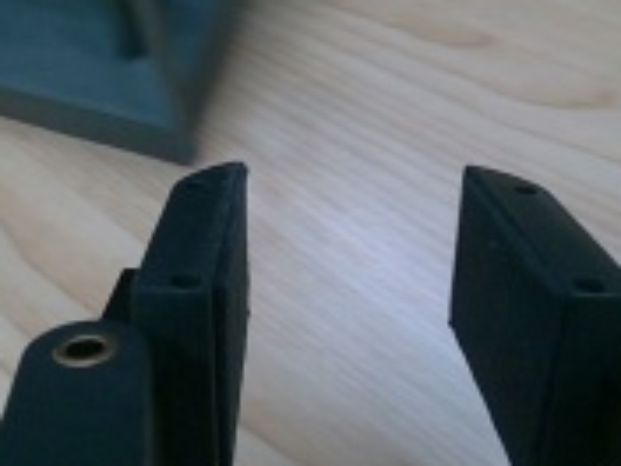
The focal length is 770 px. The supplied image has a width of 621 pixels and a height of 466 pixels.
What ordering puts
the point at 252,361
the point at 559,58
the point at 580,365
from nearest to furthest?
1. the point at 580,365
2. the point at 252,361
3. the point at 559,58

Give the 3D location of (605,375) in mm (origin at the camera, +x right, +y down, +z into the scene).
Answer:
(29, 14, 77)

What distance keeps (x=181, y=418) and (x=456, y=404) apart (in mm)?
80

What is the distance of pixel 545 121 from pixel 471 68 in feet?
0.076

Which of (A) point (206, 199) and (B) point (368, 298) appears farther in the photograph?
(B) point (368, 298)

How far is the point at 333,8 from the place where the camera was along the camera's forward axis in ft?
0.666

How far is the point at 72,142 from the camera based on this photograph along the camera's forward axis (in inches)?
7.35

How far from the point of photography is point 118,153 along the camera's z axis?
0.603 feet

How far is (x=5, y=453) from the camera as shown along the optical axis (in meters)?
0.058

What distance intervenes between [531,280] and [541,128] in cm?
10.5

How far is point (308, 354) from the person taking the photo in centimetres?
15.3

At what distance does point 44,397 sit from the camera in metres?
0.065

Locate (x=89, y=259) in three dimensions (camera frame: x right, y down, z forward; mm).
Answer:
(-49, 6, 169)

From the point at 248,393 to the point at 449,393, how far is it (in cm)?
3.9

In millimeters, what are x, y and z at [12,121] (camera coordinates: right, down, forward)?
(-76, -28, 192)

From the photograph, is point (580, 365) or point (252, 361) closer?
point (580, 365)

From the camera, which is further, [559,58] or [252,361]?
[559,58]

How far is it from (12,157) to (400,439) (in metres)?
0.115

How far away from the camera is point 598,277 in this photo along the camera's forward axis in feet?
0.252

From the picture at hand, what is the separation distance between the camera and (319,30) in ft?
0.653

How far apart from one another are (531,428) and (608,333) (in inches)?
0.56

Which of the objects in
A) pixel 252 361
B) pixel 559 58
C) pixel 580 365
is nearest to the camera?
pixel 580 365

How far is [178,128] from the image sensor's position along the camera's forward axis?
0.566 feet
